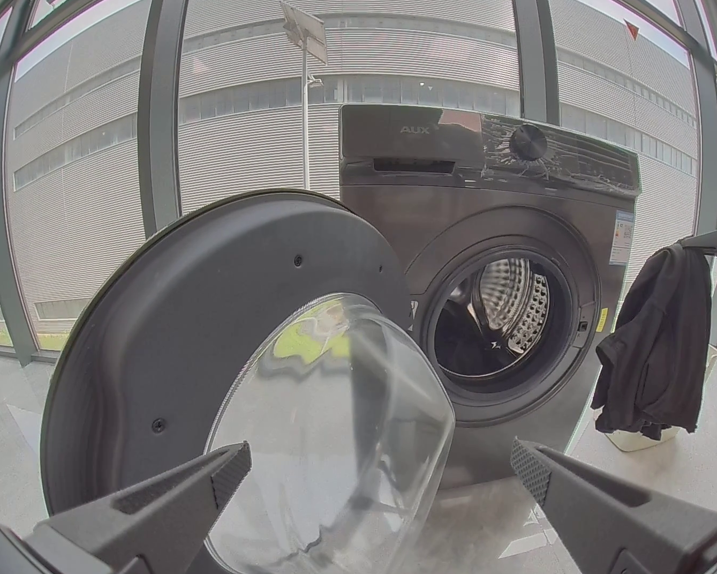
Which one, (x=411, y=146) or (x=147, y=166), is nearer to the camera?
(x=411, y=146)

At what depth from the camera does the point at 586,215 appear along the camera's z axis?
16.06 inches

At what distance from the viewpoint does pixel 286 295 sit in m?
0.188

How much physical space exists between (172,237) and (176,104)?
1258 mm

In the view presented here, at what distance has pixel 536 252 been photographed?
1.432ft

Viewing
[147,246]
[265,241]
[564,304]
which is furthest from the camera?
[564,304]

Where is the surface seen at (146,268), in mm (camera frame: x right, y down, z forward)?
(-104, -11, 118)

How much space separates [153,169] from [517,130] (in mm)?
1156

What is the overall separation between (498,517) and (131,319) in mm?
807

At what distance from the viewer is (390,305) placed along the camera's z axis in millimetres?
343

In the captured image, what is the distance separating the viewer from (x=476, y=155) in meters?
0.380

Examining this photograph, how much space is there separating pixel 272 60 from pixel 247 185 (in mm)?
511

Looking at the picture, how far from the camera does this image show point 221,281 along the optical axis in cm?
14.3

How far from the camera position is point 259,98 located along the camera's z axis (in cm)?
94.4

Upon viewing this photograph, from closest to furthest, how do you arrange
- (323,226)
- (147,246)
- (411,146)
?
(147,246)
(323,226)
(411,146)

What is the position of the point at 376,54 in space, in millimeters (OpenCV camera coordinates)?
(56, -890, 889)

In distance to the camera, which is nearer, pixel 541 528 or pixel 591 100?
pixel 541 528

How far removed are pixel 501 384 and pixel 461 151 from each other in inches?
18.89

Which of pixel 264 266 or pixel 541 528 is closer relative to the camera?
pixel 264 266

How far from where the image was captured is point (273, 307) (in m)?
0.180

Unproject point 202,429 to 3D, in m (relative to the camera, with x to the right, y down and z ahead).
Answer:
(-0.093, 0.081, 0.139)

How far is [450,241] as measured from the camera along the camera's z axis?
1.420 feet

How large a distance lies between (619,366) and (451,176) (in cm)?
37.7
